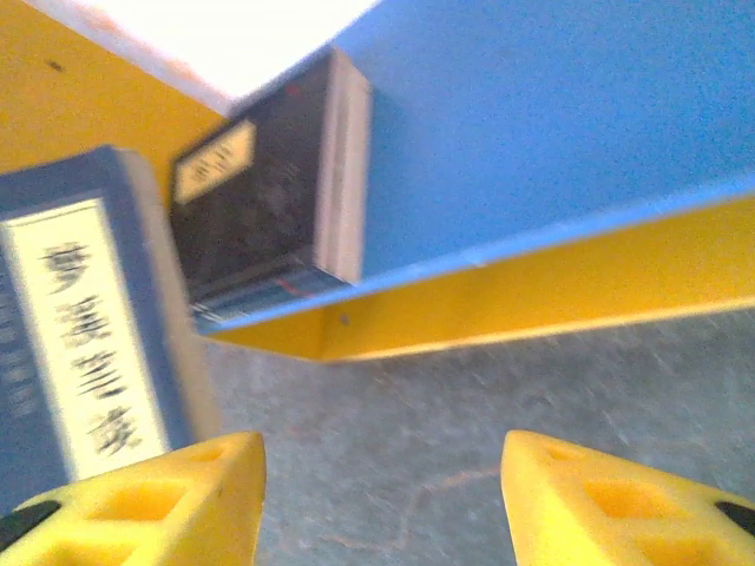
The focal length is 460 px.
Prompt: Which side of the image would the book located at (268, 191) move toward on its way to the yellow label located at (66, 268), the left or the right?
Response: left

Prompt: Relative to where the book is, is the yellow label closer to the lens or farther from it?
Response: closer

